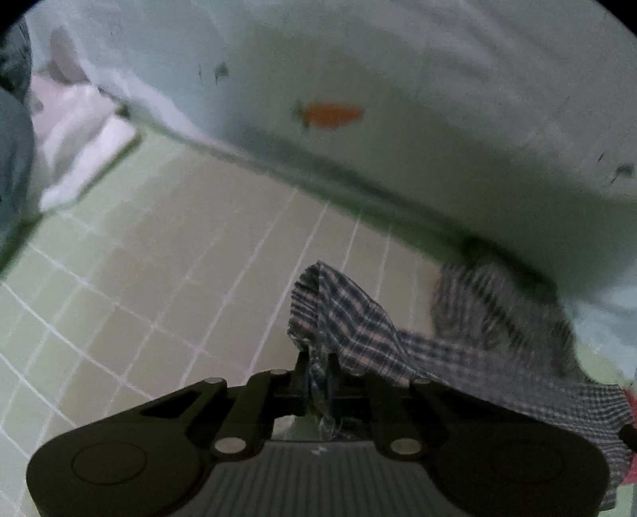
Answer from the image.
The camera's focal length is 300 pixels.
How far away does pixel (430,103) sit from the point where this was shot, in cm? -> 20.9 cm
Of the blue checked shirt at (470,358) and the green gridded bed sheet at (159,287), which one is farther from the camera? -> the blue checked shirt
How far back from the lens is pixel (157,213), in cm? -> 21.8 cm
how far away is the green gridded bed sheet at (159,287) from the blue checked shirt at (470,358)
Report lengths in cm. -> 25.6 cm
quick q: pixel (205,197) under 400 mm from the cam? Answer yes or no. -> yes
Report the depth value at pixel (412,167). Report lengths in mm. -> 278 mm
